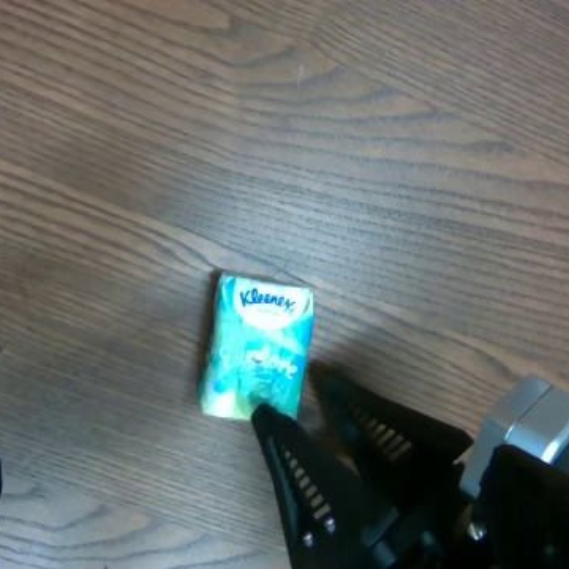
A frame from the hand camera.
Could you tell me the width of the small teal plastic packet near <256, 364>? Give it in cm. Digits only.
5.1
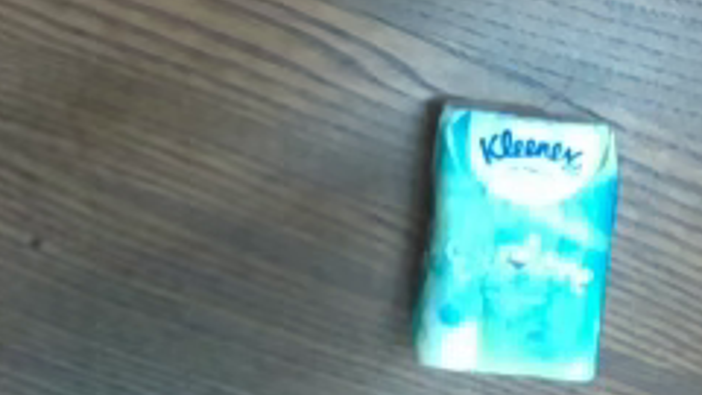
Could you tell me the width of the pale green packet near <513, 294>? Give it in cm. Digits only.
4.9
